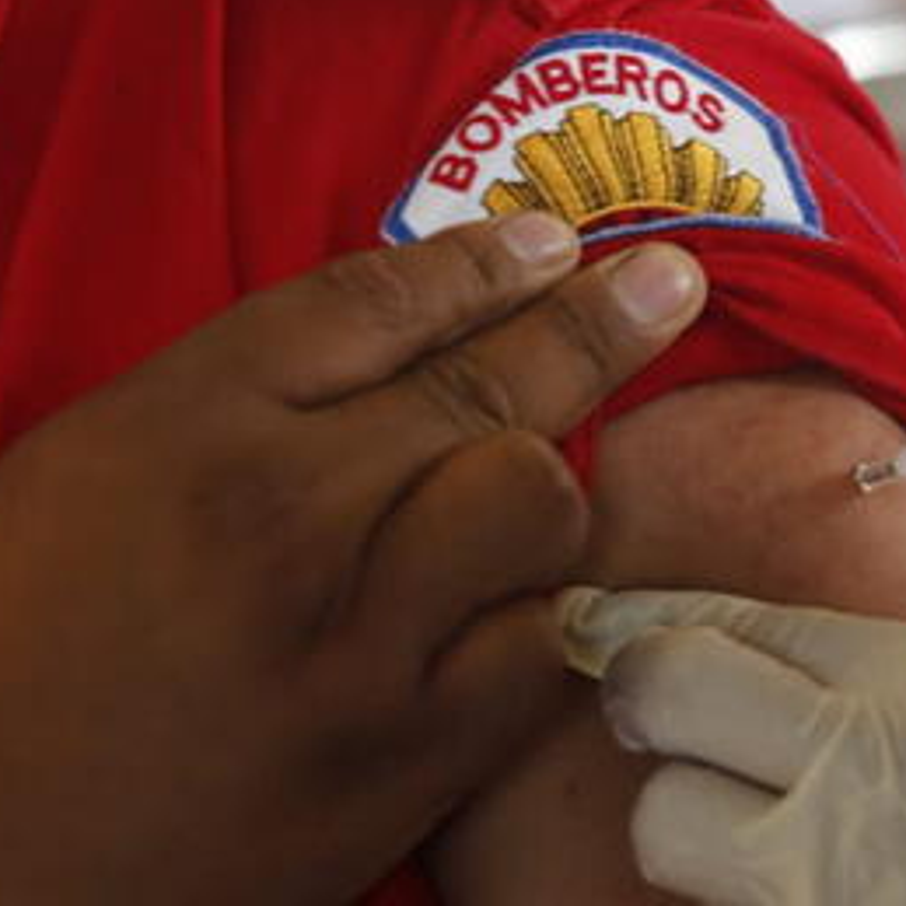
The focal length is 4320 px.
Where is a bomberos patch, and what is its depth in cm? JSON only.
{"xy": [613, 148], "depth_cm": 93.1}
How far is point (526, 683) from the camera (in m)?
0.899
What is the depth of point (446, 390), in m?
0.895
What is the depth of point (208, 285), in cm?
93.1
